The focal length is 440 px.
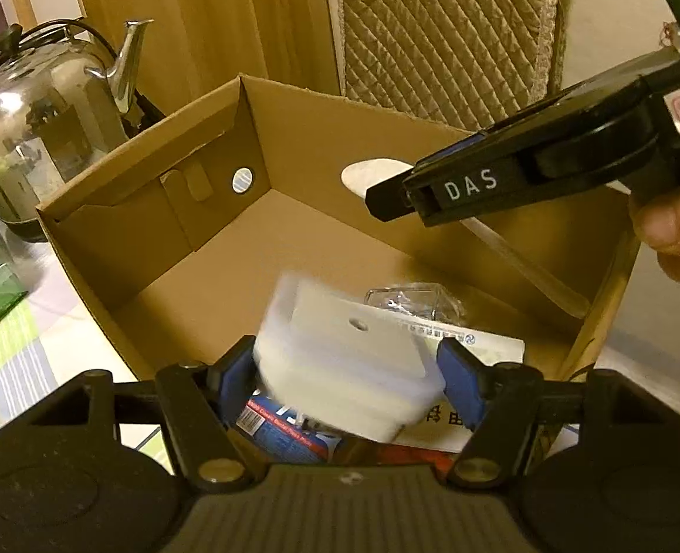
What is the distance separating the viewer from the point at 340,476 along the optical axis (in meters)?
0.064

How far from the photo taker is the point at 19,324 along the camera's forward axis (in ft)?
1.156

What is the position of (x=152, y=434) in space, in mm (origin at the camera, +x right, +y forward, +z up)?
(-130, 273, -112)

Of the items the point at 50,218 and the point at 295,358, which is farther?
the point at 50,218

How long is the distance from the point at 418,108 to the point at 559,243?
57.8 cm

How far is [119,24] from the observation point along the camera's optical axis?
0.497 m

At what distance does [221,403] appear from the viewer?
10.1 centimetres

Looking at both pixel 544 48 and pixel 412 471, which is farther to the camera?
pixel 544 48

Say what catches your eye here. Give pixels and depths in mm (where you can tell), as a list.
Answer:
- blue printed packet (283, 429): 231 mm
- white square night light (344, 364)
- cardboard box (148, 229): 339 mm

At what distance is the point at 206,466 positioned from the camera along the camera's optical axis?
2.52 inches

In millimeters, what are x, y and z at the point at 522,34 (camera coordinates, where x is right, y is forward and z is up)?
(263, 523, 344)

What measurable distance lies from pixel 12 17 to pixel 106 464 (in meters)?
1.240

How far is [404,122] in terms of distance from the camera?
260mm

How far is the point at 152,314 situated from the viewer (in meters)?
0.343

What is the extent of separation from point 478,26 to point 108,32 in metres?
0.552

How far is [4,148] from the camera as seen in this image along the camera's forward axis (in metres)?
0.360

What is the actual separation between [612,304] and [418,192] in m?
0.087

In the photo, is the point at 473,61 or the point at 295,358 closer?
the point at 295,358
